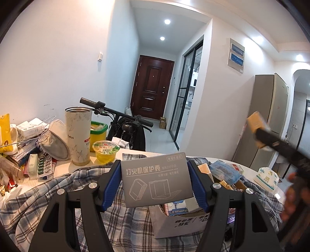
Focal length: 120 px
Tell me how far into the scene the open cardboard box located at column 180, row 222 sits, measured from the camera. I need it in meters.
0.141 meters.
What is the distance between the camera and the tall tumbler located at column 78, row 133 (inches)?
10.6 inches.
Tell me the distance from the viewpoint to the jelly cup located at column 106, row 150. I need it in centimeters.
32.7 centimeters.
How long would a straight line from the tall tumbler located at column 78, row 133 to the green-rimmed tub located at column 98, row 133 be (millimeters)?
100 millimeters.
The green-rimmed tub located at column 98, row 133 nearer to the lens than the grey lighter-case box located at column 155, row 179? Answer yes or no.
No.
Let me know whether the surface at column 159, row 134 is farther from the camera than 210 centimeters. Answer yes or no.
Yes.
